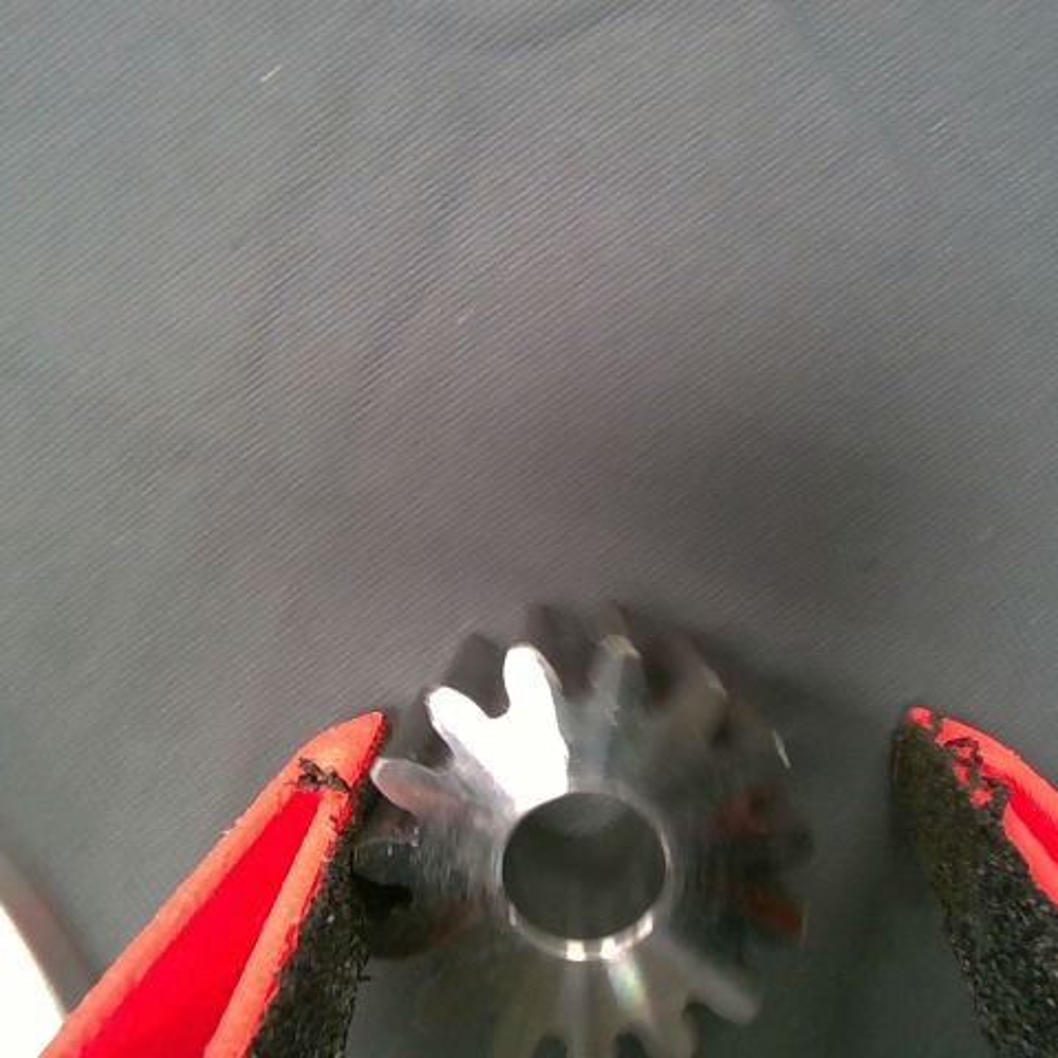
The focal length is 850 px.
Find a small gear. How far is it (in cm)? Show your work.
Pixel: (611, 909)
Edge pixels: (503, 663), (686, 1007)
Size in the image = sqrt((686 - 503)**2 + (1007 - 663)**2) = 390 px
Physical size ~ 3.6 cm
Distance from the camera = focal length * physical size / size in the image = 850 * 3.6 / 390 = 7.8 cm
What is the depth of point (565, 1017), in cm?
7.7
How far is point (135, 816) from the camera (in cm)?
9.9
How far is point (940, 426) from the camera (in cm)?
9.7
